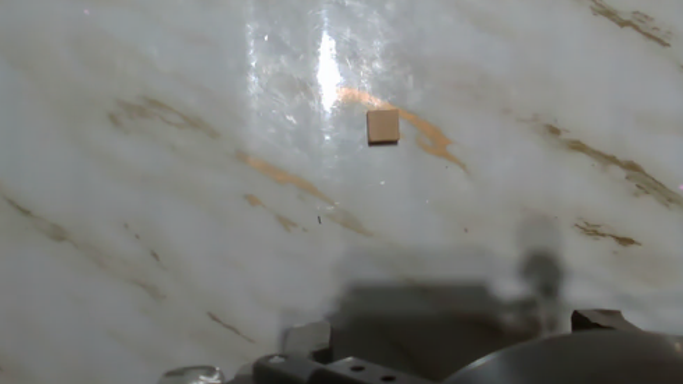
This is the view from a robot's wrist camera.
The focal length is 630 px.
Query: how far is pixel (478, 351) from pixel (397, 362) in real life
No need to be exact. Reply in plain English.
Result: They're about 0.06 m apart.
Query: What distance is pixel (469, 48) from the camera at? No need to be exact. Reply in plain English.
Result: It's roughly 0.42 m from the lens.
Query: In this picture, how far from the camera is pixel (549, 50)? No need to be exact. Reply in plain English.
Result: Somewhere near 0.42 m.
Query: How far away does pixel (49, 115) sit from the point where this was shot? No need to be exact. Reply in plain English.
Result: Estimated at 0.42 m.
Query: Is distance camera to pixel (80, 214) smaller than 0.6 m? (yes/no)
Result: Yes
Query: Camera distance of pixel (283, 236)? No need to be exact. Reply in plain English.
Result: About 0.43 m from the camera.
